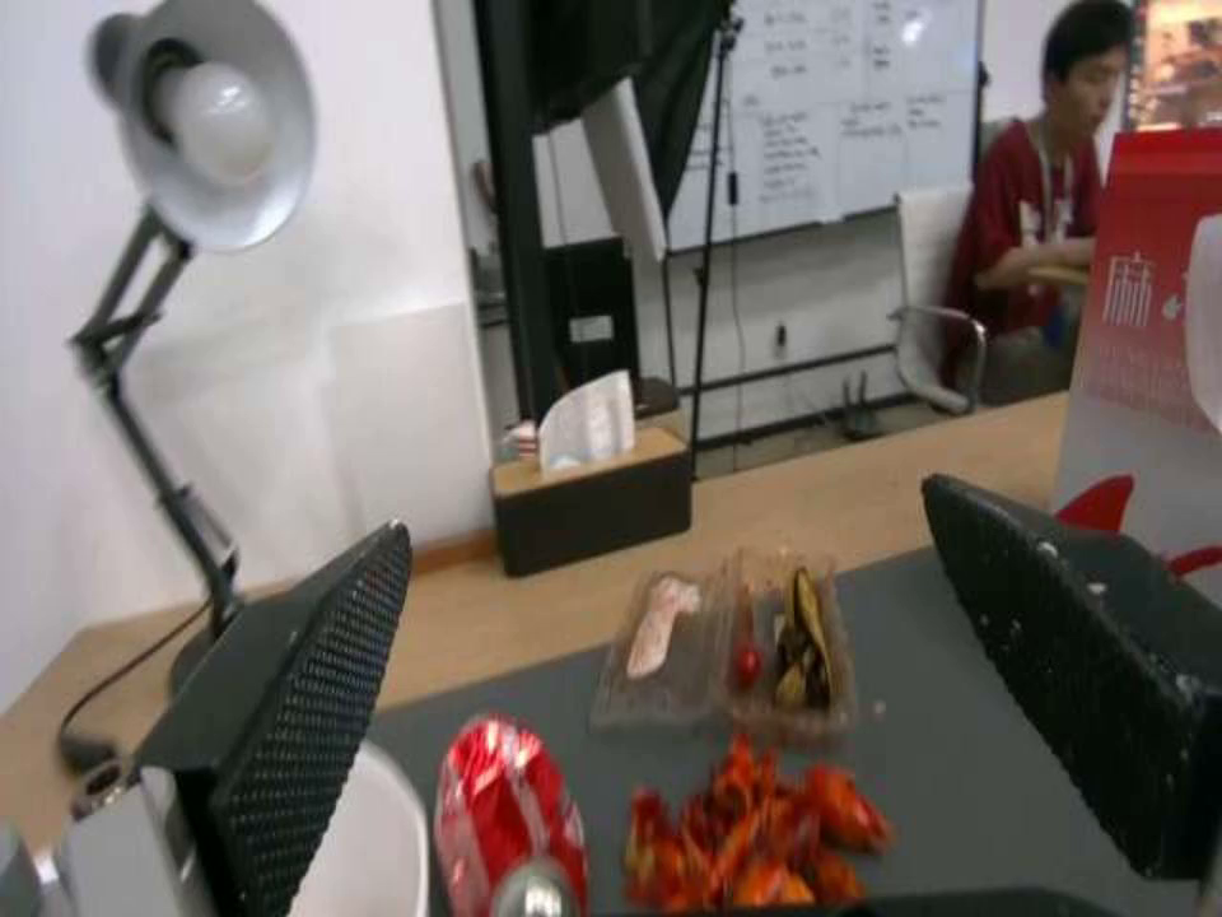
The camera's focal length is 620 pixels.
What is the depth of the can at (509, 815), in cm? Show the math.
Real span ≈ 9.0 cm
Edge pixels: (435, 815), (579, 815)
Span in pixels = 579 - 435 = 144 px
Depth = focal length * real span / span in pixels = 620 * 9.0 / 144 = 38.8 cm
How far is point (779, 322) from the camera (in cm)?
292.7
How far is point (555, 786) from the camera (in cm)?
39.8
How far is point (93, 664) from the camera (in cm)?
65.1
